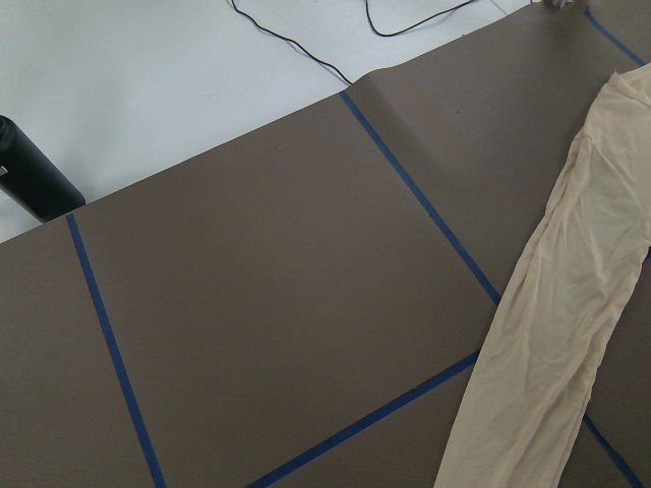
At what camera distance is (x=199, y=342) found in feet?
1.714

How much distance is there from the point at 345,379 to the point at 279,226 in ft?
0.660

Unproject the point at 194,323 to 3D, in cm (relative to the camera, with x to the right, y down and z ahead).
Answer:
(-14.7, 8.7, 53.2)

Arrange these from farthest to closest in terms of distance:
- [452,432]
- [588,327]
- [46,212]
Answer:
1. [46,212]
2. [588,327]
3. [452,432]

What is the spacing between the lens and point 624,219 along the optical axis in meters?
0.563

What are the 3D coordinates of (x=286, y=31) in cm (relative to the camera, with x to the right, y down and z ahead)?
(-7.4, -40.2, 88.1)

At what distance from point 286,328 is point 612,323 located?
353 mm

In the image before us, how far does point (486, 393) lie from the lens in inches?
18.99

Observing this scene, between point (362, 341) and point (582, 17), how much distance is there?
605mm

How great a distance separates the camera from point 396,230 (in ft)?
1.877

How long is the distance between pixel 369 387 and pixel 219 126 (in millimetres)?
506

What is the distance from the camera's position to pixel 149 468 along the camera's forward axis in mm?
469

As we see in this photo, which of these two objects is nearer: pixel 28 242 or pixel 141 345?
pixel 141 345

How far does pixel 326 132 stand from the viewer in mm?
641

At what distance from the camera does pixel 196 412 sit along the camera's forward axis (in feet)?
1.609

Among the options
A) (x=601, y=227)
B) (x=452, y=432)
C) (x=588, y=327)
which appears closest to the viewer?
(x=452, y=432)

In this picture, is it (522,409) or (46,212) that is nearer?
(522,409)

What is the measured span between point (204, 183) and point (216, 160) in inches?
1.51

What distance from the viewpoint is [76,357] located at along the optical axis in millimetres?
521

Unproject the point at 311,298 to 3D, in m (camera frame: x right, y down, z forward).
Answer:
(-0.016, 0.059, 0.538)

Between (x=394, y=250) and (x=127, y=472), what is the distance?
36.6 cm

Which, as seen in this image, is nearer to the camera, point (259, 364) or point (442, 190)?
point (259, 364)

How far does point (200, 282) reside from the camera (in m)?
0.554
